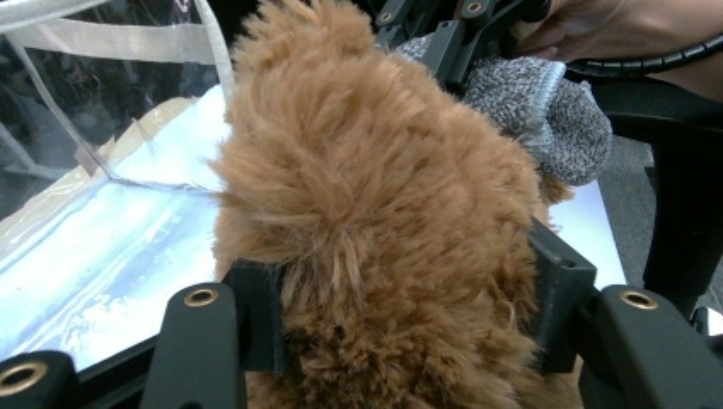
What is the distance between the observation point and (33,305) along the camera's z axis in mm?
286

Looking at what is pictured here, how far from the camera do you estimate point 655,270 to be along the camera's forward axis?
0.425m

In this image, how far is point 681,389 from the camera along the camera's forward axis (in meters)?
0.048

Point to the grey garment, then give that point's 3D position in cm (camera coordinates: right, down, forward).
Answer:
(536, 115), at (6.1, -3.1, 12.9)

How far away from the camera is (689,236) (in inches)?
15.29

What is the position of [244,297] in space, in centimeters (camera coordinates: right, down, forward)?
(-2.4, 1.9, 7.4)

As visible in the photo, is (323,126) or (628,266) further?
(628,266)

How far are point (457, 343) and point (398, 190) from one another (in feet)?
0.103

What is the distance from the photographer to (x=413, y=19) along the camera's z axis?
17.0 centimetres

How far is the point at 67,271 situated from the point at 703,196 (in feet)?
1.914

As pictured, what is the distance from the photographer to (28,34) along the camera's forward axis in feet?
0.902

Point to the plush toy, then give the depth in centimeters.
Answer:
(375, 212), 7.1 centimeters

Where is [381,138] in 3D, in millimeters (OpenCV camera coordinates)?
(4, -13, 72)

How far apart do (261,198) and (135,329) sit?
0.255 metres

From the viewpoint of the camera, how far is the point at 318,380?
0.072 meters

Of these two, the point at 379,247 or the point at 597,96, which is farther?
the point at 597,96

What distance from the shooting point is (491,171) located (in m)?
0.081

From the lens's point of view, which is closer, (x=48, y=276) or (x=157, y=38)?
(x=157, y=38)

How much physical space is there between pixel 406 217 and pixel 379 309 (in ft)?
0.060
